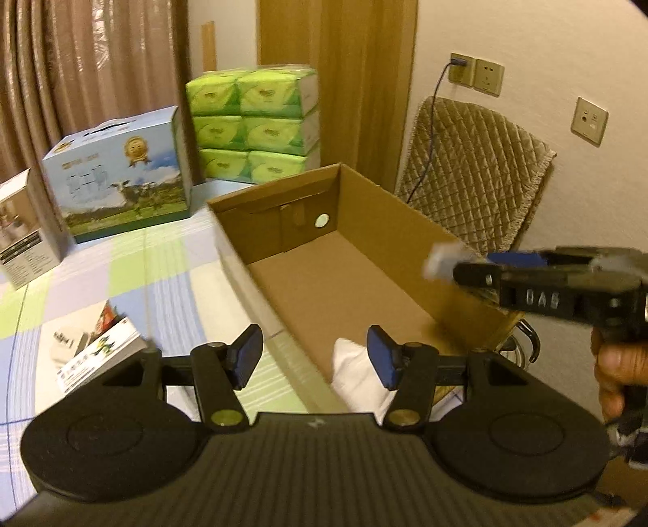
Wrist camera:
Between the cloth seen at (354, 377) and the box seen at (364, 260), the one more in the foreground is the cloth.
Of point (444, 345) and point (299, 133), the lower depth value goes to point (444, 345).
The estimated depth of point (542, 341) from the camera is 70.5 cm.
From where the picture was taken, point (206, 227) is about 53.5 cm away.
